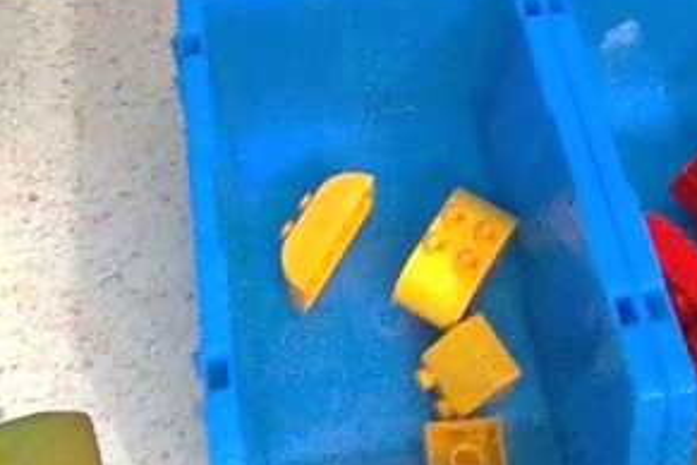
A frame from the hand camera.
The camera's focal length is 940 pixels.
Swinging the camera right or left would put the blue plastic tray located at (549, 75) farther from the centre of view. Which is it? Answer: left
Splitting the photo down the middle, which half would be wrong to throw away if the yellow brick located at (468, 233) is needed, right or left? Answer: right
